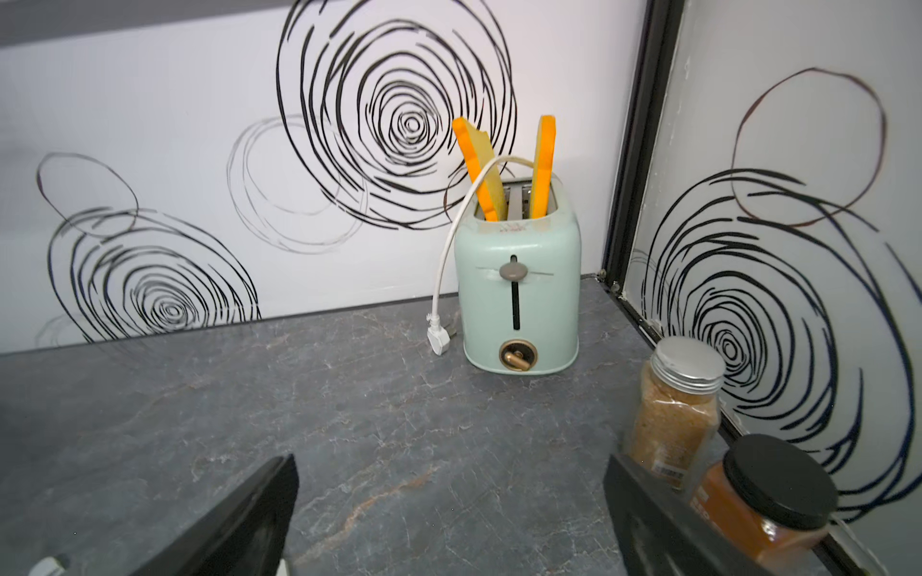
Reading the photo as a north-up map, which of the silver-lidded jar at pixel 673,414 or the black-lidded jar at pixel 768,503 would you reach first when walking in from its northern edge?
The silver-lidded jar
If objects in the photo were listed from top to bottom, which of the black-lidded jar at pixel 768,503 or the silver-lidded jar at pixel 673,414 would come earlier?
The silver-lidded jar
